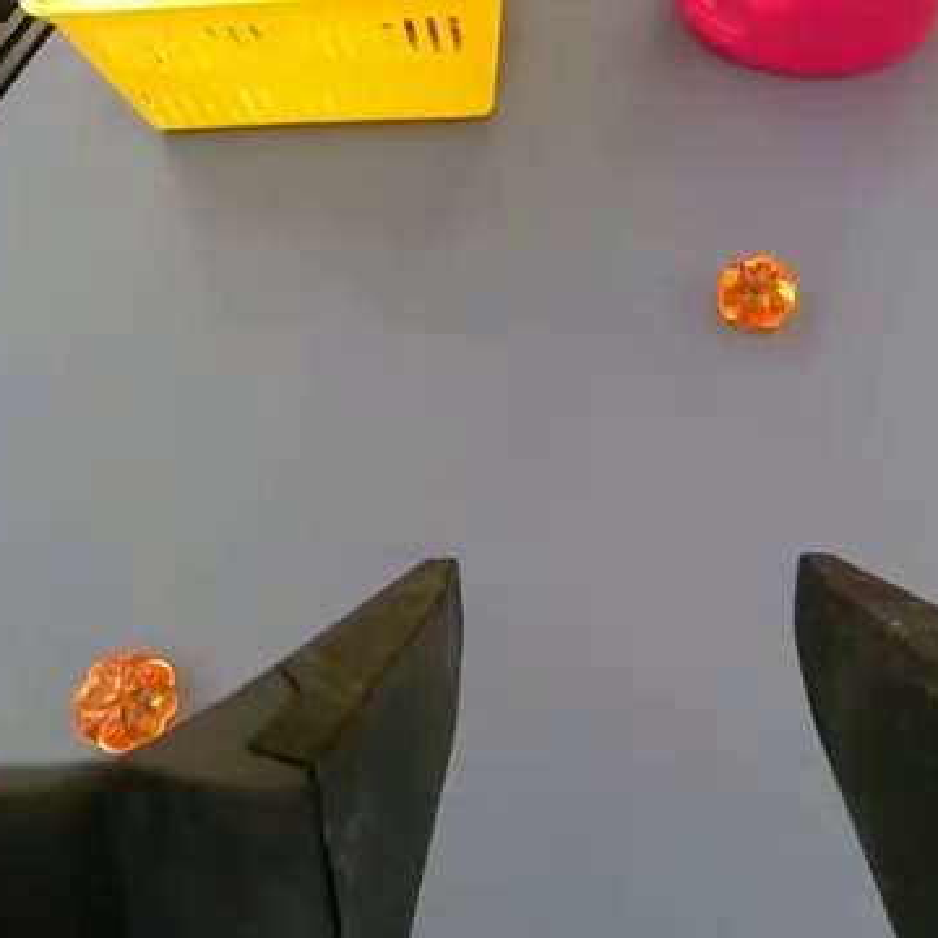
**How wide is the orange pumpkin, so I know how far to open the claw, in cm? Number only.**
2.3

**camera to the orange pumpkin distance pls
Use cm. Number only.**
24.9

